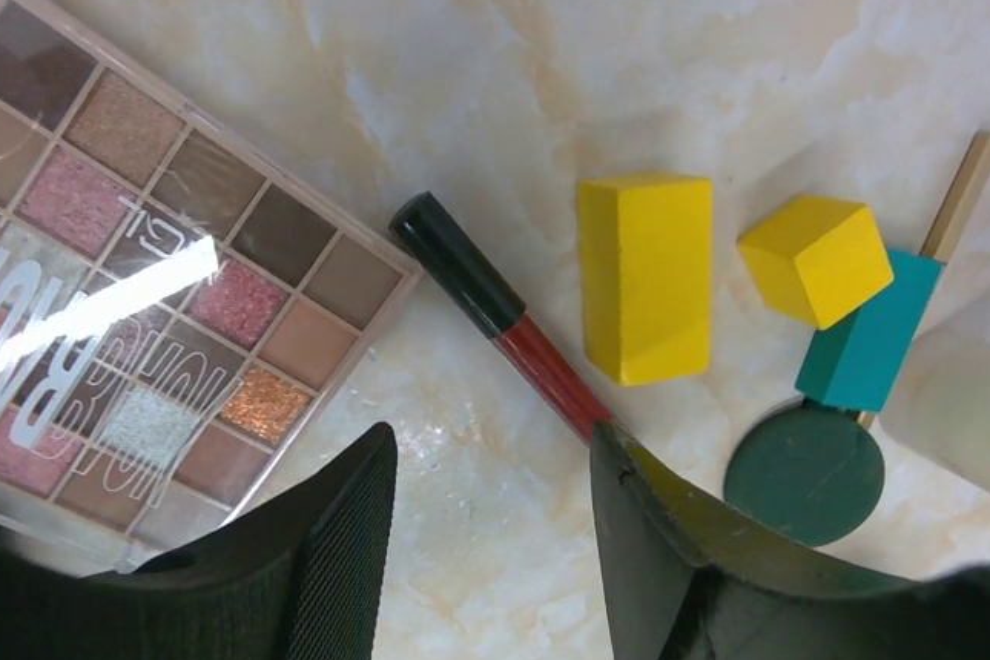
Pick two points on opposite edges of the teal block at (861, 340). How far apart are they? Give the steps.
Real span ≈ 5.0 cm
Endpoints: (834, 406), (900, 250)
Span in pixels = √((900 - 834)² + (406 - 250)²) = 169 px
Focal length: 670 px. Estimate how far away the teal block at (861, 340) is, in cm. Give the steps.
Distance from the camera = focal length × real span / span in pixels = 670 × 5.0 / 169 = 19.8 cm
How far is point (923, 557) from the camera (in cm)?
26.0
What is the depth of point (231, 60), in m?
0.14
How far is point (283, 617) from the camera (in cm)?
6.7
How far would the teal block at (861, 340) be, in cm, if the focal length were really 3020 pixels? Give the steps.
Distance from the camera = focal length × real span / span in pixels = 3020 × 5.0 / 169 = 89.3 cm
